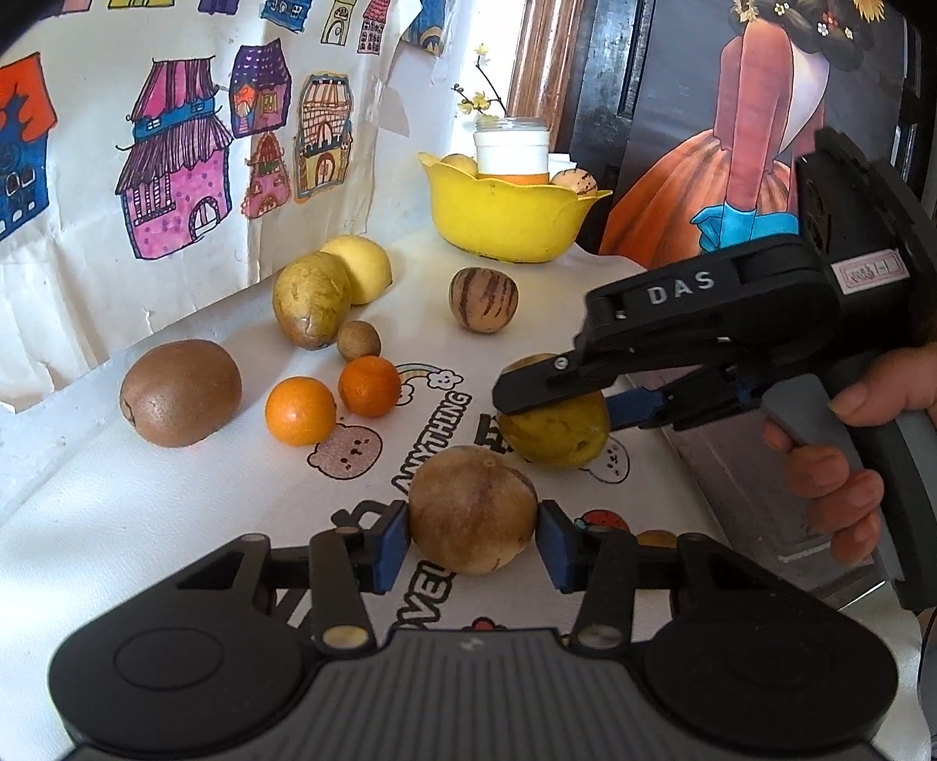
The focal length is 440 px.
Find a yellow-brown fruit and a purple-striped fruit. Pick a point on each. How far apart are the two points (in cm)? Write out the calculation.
Yellow-brown fruit: pixel (557, 430), depth ≈ 18.2 cm
Purple-striped fruit: pixel (482, 300), depth ≈ 29.3 cm
Gap in the image plane ≈ 8.8 cm
Depth gap = 29.3 - 18.2 = 11.1 cm
Distance = sqrt(gap in the image plane^2 + depth gap^2) = sqrt(8.8^2 + 11.1^2) = 14.2 cm
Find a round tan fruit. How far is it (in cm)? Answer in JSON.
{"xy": [471, 508], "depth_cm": 13.3}
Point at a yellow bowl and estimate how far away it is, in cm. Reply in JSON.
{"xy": [503, 219], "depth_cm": 40.0}
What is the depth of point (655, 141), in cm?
62.4
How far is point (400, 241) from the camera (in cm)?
46.1
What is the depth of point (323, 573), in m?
0.079
